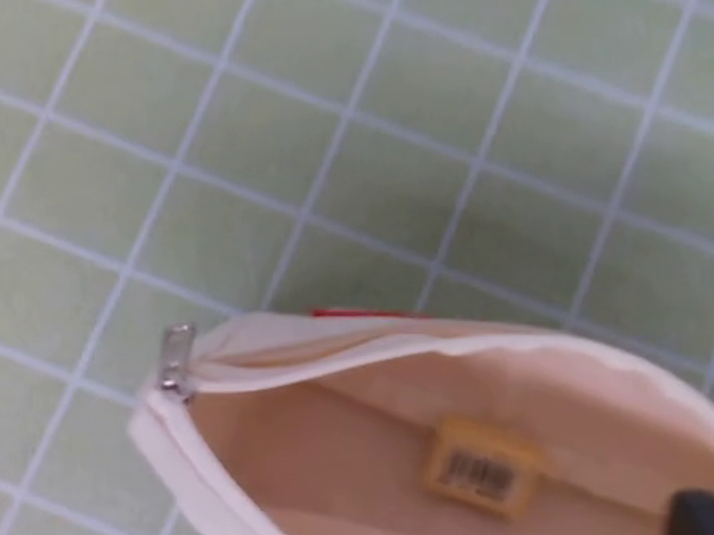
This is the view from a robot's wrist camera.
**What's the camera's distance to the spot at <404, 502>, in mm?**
Approx. 305 millimetres

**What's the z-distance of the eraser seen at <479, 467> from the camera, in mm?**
Approx. 303 millimetres

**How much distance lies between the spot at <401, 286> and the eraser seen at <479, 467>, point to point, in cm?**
Approx. 7 centimetres

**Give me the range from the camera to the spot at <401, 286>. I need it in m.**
Approx. 0.33 metres

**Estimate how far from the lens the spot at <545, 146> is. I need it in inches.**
Approx. 13 inches

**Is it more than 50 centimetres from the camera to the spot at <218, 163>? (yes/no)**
No

